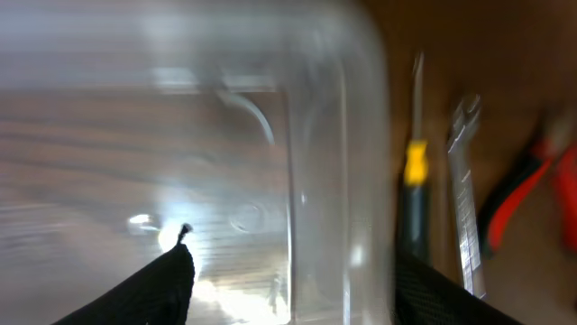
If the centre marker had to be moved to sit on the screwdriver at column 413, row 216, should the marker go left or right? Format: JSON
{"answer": "right"}
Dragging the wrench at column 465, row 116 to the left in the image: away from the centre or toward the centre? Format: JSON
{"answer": "toward the centre"}
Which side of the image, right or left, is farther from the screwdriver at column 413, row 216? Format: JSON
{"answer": "left"}
